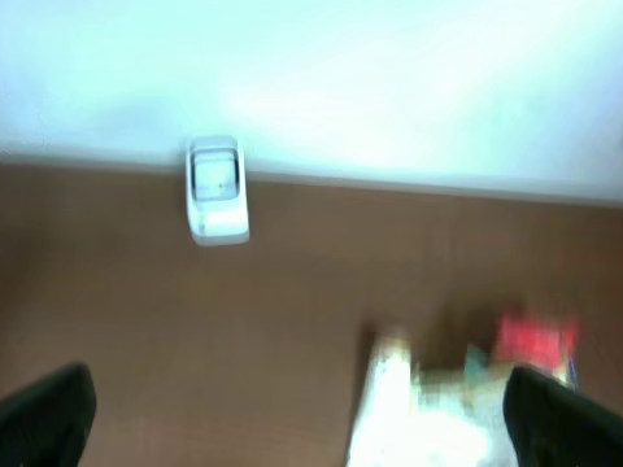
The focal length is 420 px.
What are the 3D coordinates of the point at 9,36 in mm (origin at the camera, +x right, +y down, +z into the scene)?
(-405, -264, 545)

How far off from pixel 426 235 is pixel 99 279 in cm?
51.3

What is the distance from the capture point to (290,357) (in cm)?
56.7

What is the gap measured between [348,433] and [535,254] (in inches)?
15.50

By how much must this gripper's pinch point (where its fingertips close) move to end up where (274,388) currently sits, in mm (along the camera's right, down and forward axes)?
(-45, 166, 449)

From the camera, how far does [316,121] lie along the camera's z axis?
0.63 metres

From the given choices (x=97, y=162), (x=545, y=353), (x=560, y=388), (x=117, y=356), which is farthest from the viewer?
(x=97, y=162)

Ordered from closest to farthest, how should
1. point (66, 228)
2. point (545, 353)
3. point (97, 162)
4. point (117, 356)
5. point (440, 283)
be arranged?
point (545, 353)
point (117, 356)
point (440, 283)
point (66, 228)
point (97, 162)

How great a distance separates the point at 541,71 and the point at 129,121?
0.59 metres

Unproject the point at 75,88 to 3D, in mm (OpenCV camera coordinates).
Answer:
(-352, -216, 612)

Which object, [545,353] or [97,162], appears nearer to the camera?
[545,353]

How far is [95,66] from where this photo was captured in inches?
22.63

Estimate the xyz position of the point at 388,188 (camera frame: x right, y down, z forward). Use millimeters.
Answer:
(132, -77, 729)

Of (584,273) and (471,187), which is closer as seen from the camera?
(584,273)

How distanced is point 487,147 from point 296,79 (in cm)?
30.5

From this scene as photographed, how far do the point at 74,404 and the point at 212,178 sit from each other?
0.58 meters

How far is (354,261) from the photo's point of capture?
0.65 metres

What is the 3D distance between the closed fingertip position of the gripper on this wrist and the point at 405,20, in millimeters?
490

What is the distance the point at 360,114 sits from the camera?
0.61m

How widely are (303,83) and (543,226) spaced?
0.45 metres

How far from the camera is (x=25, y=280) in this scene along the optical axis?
628mm

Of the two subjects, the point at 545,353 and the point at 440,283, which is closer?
the point at 545,353

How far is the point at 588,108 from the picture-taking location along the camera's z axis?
1.857ft

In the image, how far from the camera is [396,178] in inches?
28.39

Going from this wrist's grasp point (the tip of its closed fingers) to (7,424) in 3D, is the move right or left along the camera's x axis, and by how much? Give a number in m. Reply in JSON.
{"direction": "left", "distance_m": 0.046}

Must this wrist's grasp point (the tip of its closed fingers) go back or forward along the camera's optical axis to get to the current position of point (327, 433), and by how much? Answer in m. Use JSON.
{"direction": "forward", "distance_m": 0.420}

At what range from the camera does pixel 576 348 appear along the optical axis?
57.6 cm
